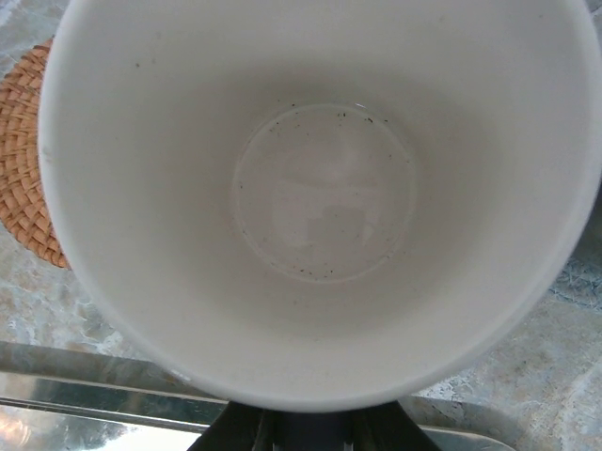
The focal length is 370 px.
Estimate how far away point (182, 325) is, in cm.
6.2
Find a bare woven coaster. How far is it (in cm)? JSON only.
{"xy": [23, 211], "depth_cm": 16.1}
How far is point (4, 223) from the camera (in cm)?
16.2
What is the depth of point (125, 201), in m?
0.071
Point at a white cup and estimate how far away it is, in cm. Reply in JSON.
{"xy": [314, 199], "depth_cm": 14.1}
